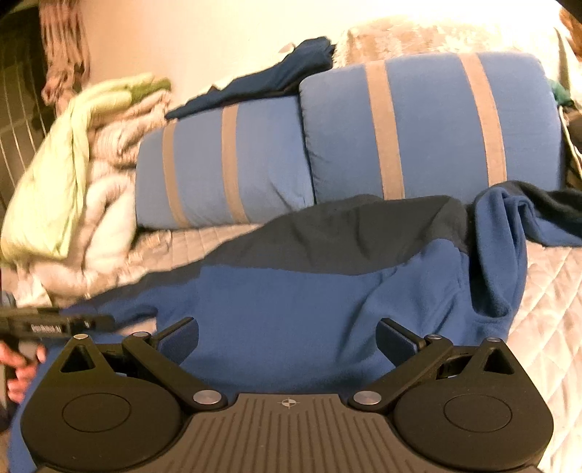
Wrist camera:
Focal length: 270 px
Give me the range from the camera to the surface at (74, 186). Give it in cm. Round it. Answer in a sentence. Measured from the camera, the surface at (74, 186) is 52cm away.
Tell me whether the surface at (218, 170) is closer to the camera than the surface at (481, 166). No.
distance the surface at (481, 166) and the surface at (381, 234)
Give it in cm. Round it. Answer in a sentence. The straight-line distance between the surface at (481, 166) and the surface at (381, 234) is 24cm.
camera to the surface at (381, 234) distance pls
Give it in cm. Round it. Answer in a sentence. The depth of the surface at (381, 234) is 38cm.
